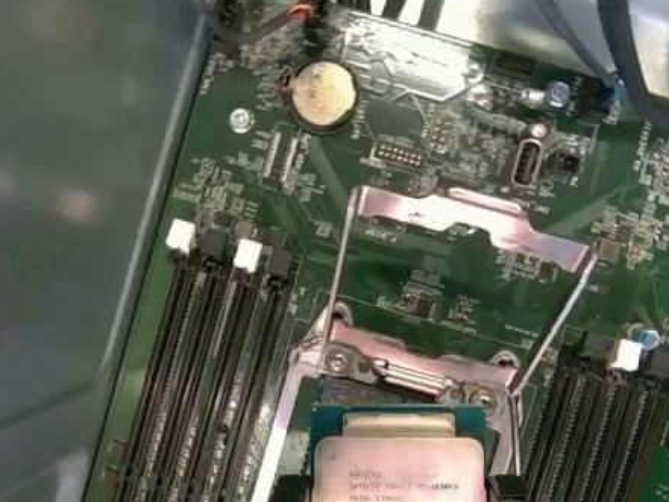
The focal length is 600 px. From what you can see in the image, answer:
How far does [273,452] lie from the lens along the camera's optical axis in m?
0.192

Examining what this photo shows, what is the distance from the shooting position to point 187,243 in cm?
17.8

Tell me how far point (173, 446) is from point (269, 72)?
0.406 ft

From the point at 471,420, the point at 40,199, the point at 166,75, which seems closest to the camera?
the point at 40,199

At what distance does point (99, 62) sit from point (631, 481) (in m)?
0.190

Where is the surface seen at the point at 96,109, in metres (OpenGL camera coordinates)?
(-0.056, 0.033, -0.146)

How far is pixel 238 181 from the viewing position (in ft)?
0.641

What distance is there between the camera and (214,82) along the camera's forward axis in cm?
19.6

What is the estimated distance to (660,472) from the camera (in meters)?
0.171

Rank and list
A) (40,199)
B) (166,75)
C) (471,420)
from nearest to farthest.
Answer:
(40,199), (471,420), (166,75)

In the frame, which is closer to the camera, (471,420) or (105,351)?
(471,420)

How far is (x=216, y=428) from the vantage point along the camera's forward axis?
191 mm

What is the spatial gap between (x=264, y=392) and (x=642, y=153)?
5.60 inches

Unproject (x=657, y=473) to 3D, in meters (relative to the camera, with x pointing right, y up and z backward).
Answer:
(0.097, -0.067, -0.172)

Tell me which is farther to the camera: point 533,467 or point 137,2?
point 533,467

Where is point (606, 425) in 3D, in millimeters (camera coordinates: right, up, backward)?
(85, -55, -182)

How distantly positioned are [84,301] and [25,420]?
0.033 metres

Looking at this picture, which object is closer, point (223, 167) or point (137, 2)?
point (137, 2)

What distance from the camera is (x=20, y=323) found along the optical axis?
13.9cm

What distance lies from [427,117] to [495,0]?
5.1cm

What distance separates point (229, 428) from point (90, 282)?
0.064 metres

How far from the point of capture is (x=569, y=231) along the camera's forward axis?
0.188 meters

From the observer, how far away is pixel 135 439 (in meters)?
0.194
